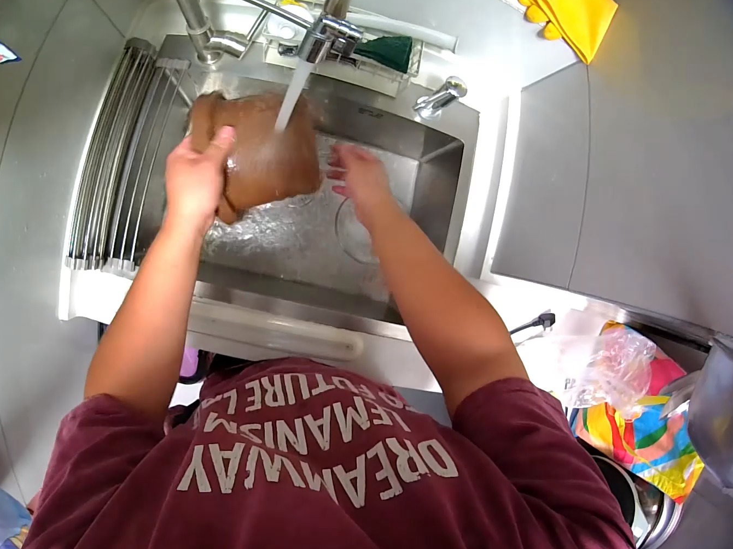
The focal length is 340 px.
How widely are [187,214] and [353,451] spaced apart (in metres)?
0.260

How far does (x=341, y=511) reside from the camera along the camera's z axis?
6.37 inches

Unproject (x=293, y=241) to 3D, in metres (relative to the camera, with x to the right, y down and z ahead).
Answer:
(-0.151, -0.069, 0.692)

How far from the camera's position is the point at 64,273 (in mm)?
369

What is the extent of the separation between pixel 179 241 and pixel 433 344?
0.892ft

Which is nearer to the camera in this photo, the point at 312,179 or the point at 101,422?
the point at 101,422

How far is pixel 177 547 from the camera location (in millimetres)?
114

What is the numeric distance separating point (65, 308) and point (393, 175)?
703 mm

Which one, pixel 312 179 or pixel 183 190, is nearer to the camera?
pixel 183 190

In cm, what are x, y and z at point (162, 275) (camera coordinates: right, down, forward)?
(-18.9, 0.0, 27.3)

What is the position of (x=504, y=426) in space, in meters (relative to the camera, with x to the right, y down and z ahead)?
(0.111, 0.115, 0.227)

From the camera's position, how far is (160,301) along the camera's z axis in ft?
0.885

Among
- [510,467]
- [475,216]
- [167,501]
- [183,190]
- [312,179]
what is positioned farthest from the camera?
[475,216]

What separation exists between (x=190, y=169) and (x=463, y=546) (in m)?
0.374

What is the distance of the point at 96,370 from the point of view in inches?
9.15

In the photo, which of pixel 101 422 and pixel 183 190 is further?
pixel 183 190

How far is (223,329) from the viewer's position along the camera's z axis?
0.489 meters

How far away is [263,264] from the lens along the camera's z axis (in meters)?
0.682

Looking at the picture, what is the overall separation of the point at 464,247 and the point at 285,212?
1.212ft

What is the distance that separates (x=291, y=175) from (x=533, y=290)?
0.585 m

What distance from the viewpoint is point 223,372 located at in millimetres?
488

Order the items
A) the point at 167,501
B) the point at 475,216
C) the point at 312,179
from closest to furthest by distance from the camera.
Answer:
the point at 167,501 → the point at 312,179 → the point at 475,216

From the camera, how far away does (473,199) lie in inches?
22.45
